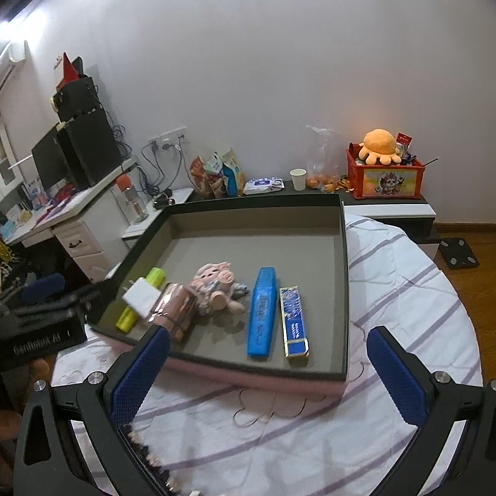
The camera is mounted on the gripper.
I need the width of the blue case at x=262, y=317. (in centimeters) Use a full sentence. From the image, the width of the blue case at x=262, y=317 is estimated at 2.5 cm.
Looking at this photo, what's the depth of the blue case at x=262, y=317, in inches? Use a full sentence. In camera coordinates, the blue case at x=262, y=317 has a depth of 9.0 in.
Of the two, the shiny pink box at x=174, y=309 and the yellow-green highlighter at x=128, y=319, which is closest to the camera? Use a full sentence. Of the shiny pink box at x=174, y=309 and the yellow-green highlighter at x=128, y=319, the lower depth value goes to the shiny pink box.
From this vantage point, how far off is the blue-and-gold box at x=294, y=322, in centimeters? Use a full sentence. The camera sees the blue-and-gold box at x=294, y=322 at a depth of 21.8 cm.
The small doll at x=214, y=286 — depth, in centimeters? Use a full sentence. The range from the camera to the small doll at x=214, y=286 is 22.9 cm.
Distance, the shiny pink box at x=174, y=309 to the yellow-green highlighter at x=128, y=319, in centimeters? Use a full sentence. The shiny pink box at x=174, y=309 and the yellow-green highlighter at x=128, y=319 are 9.5 cm apart.
